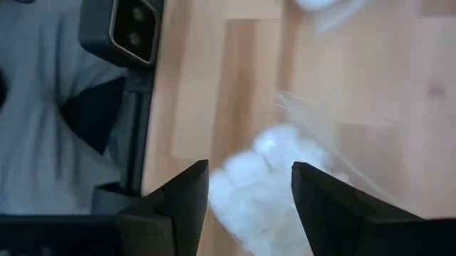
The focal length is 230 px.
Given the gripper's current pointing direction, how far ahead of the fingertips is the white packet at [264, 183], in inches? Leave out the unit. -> 1.4
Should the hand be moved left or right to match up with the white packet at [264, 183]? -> right
